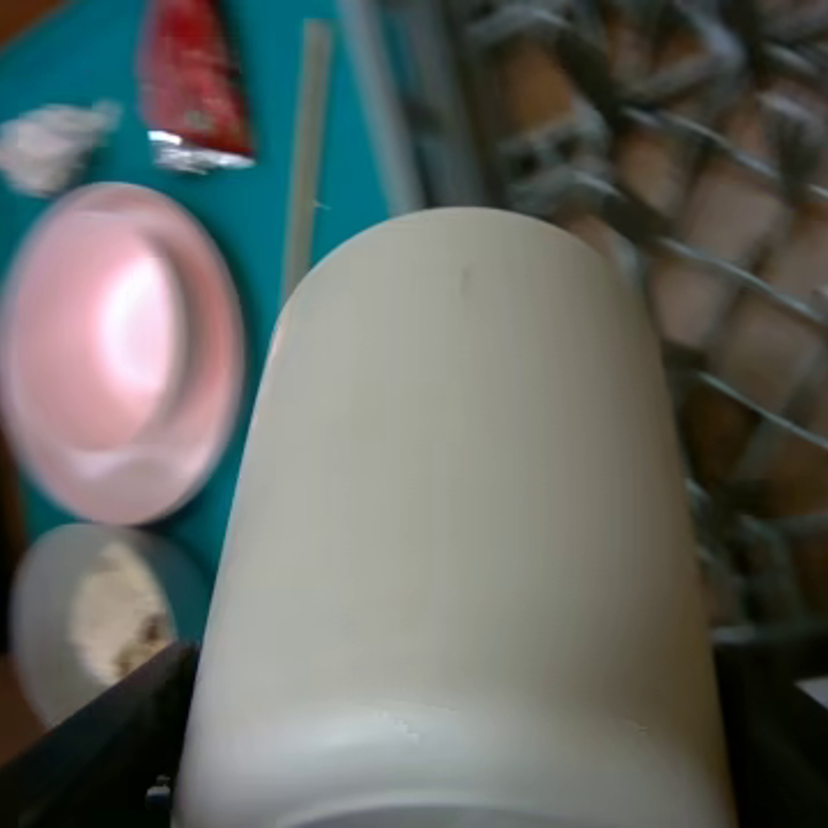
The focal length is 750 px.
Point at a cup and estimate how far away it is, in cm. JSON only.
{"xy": [461, 461], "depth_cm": 8.5}
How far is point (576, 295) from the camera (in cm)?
10.7
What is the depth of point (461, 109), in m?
0.276
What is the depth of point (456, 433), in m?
0.087
